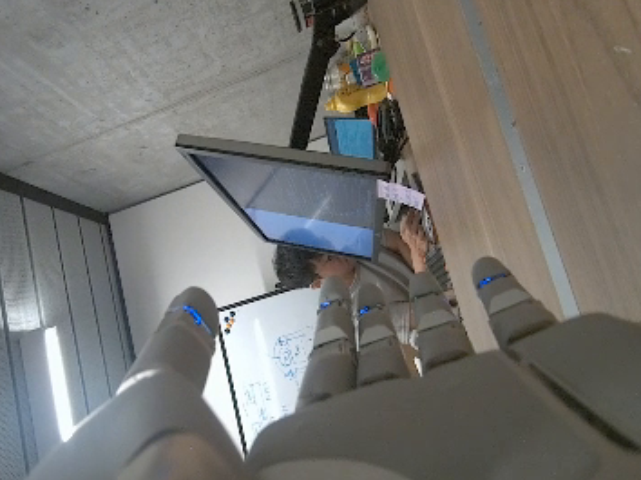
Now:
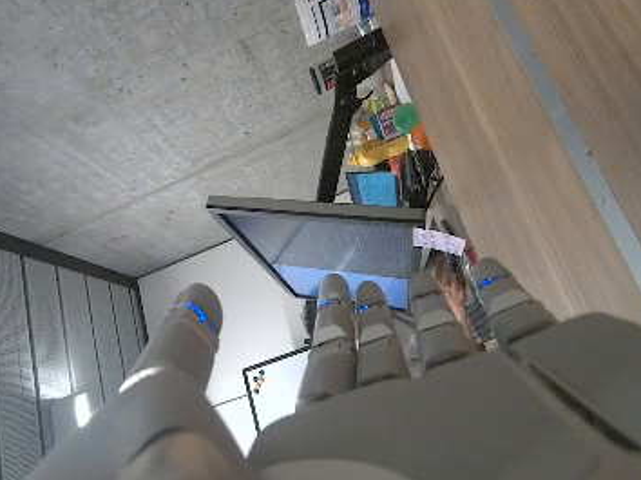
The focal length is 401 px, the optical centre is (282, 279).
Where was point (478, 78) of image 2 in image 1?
[436, 37]
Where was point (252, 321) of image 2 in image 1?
[223, 262]
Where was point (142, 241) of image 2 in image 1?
[112, 176]
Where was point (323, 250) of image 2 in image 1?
[293, 197]
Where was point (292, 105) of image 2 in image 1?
[272, 40]
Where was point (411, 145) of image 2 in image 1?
[389, 94]
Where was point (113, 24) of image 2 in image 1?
out of view
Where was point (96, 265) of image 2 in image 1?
[65, 198]
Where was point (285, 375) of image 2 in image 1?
[256, 319]
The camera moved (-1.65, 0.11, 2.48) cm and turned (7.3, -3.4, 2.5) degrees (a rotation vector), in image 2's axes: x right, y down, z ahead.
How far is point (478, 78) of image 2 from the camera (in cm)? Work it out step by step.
Same point in image 1: (436, 37)
Lens distortion: small, but non-square pixels can throw off triangulation
Depth by eye ≈ 32.8 cm
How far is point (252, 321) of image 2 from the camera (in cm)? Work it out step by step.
Same point in image 1: (223, 262)
Lens distortion: small
With the camera's turn undone = (223, 262) rotated by (-7.3, 3.4, -2.5) degrees = (247, 315)
Parallax in y = 315 − 321 = -6 px, too small to triangulate
Depth by eye ≈ 239.7 cm
